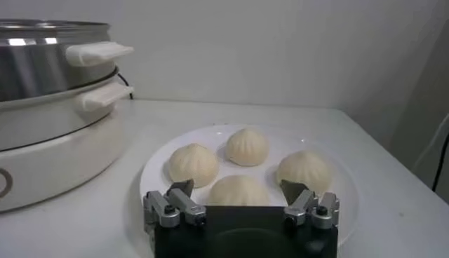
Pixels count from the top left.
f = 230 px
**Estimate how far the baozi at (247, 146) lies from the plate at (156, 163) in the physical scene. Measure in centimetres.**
It's about 14.8 cm.

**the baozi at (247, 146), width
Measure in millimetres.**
Close to 77 mm.

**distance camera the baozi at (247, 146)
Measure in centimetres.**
It's 38.4 cm away.

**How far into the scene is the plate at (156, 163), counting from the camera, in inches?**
It's about 14.2 in away.

